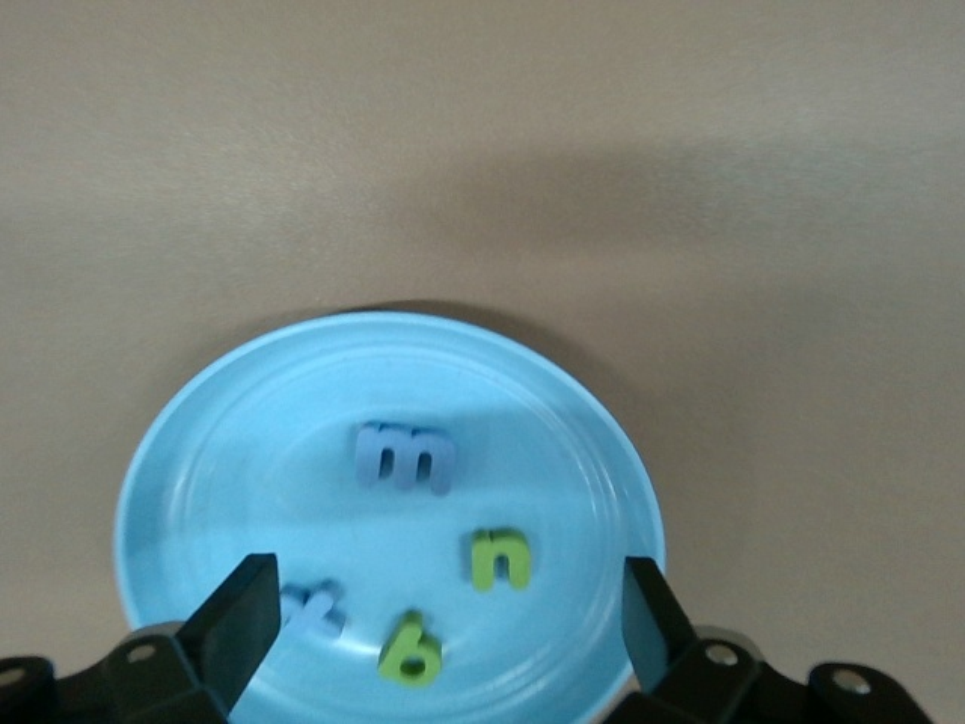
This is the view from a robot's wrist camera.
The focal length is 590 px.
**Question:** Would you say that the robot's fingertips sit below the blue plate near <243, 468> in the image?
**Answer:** Yes.

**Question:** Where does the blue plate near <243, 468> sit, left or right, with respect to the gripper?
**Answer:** Left.

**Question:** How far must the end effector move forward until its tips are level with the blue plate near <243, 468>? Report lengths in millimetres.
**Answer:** 59 mm.

